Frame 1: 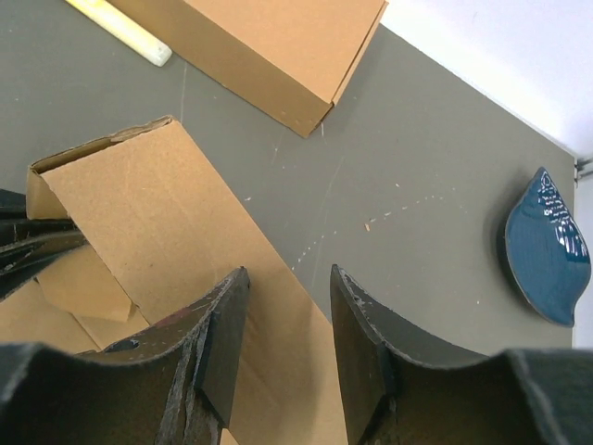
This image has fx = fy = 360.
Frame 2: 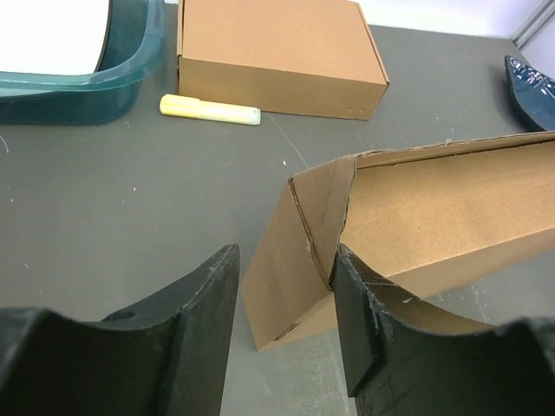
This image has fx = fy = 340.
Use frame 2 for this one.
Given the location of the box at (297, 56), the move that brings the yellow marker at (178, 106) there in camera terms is 139 mm to the right, 67 mm up and 22 mm forward.
